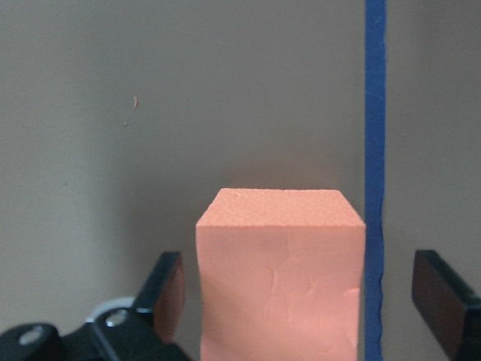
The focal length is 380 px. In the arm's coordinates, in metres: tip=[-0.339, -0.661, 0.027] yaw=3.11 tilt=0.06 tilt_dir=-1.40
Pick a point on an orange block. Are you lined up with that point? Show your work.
Orange block: pixel (281, 252)
Going straight down, the gripper lands at: (296, 261)
Offset right in the picture ~ -0.006 m
Offset up in the picture ~ 0.013 m
Picture right, in the arm's axes = (cos(yaw), sin(yaw)) = (cos(3.11), sin(3.11)) = (-1.000, 0.032)
Picture up, in the arm's axes = (-sin(yaw), cos(yaw)) = (-0.032, -1.000)
Move = offset right * picture right + offset up * picture up = -0.006 * (-1.000, 0.032) + 0.013 * (-0.032, -1.000) = (0.006, -0.013) m
New position = tip + move = (-0.339, -0.661) + (0.006, -0.013) = (-0.333, -0.674) m
Distance to move = sqrt(0.006**2 + (-0.013)**2) = 0.014 m
Lined up (within 0.02 m)? 0.014 < 0.02, so yes
